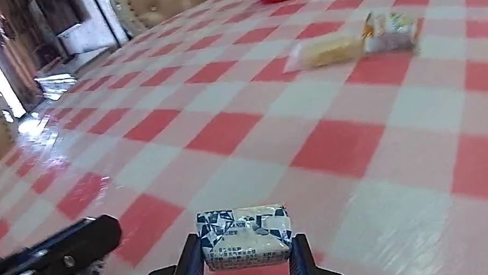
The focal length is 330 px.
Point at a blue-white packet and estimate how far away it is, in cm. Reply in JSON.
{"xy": [246, 236], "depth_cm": 12.1}
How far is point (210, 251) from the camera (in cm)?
11.7
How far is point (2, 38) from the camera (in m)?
3.82
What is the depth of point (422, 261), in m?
0.14
